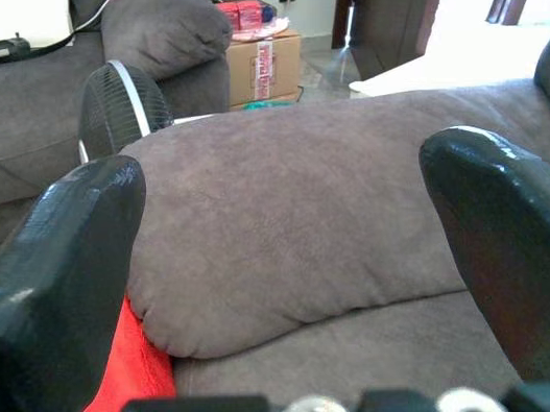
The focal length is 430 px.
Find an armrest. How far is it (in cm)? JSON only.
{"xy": [89, 225], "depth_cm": 6.8}
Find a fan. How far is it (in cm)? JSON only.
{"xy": [126, 108], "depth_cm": 65.8}
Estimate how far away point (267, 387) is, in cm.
40.8
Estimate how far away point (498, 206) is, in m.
0.075
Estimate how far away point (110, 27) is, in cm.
102.3
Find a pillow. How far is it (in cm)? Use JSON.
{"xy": [163, 27], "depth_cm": 88.3}
